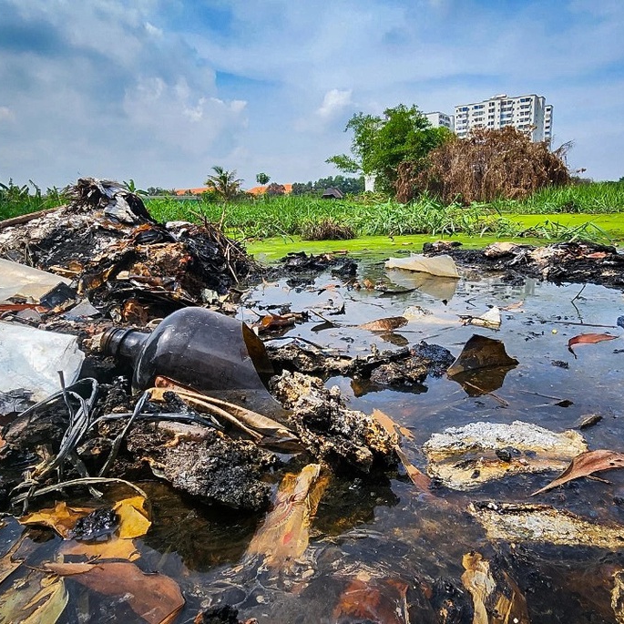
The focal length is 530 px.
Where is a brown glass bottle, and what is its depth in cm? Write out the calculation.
Pixel: (193, 352)
Edges: (100, 343), (269, 362)
Span in the image = √((269 − 100)² + (362 − 343)²) = 170 px
Actual span ≈ 20.2 cm
Distance = focal length × actual span ÷ span in the image = 530 × 20.2 ÷ 170 = 63.0 cm
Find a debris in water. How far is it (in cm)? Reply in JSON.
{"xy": [559, 527], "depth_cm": 44.2}
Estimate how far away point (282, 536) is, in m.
0.436
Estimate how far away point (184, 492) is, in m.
0.482
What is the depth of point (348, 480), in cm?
50.3
